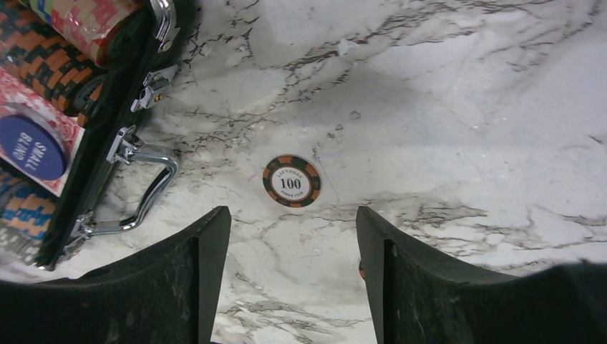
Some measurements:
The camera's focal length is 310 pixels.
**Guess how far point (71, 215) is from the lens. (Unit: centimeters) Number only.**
23.1

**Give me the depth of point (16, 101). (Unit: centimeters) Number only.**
19.7

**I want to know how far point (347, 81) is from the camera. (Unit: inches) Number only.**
6.6

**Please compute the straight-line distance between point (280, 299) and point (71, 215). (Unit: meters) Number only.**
0.182

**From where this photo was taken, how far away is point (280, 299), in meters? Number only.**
0.285

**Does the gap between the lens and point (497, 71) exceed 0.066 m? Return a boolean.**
True

